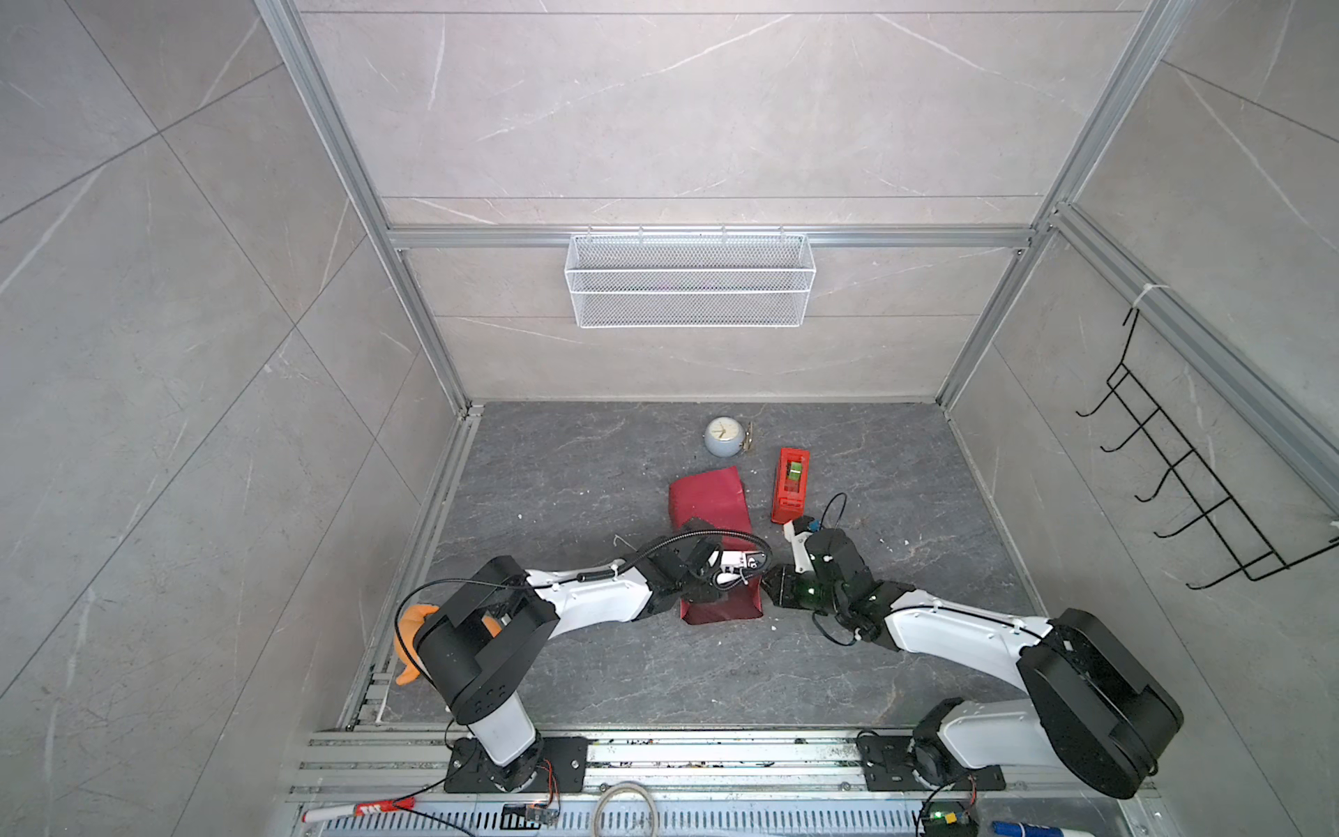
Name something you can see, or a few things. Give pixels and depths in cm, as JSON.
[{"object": "white wire mesh basket", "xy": [603, 289], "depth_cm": 95.2}, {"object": "small round white clock", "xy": [724, 436], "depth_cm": 110.8}, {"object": "coiled grey cable", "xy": [604, 787], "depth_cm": 73.1}, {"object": "black wire hook rack", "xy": [1239, 535], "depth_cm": 63.1}]
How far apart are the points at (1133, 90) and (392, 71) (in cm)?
109.4
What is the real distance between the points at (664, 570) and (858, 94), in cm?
76.5
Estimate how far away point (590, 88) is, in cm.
76.1
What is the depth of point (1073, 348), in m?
0.87
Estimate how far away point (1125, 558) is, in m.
0.79
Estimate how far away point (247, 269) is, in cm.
66.3
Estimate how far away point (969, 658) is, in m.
0.54
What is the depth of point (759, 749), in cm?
77.4
